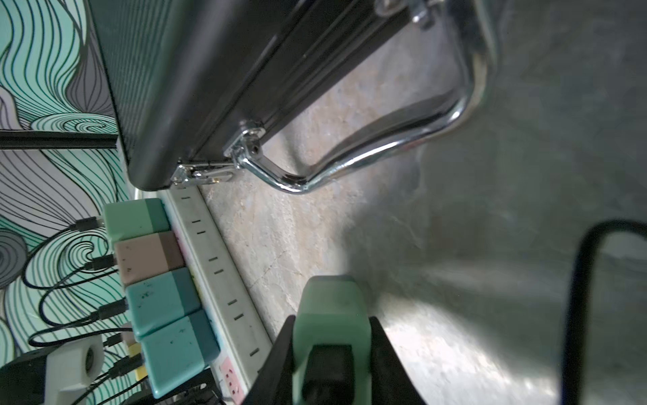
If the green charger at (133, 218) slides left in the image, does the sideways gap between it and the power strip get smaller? no
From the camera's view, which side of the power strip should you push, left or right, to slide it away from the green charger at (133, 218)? left
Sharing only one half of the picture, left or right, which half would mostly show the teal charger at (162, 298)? left
